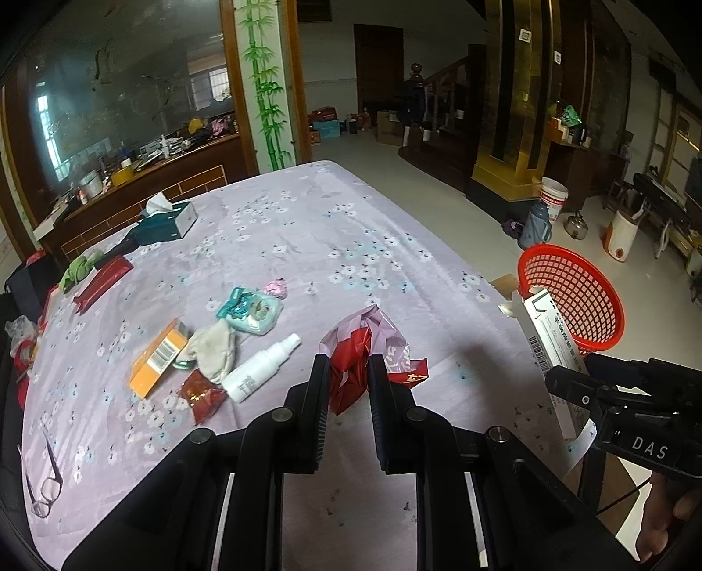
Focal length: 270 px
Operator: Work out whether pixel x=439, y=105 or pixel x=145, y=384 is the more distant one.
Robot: My answer is pixel x=439, y=105.
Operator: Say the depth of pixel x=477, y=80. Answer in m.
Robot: I'd say 2.16 metres.
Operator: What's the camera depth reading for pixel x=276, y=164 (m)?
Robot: Maybe 1.21 metres.
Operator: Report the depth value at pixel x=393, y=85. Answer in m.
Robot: 3.70 metres, roughly.
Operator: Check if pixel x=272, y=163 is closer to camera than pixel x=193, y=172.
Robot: no
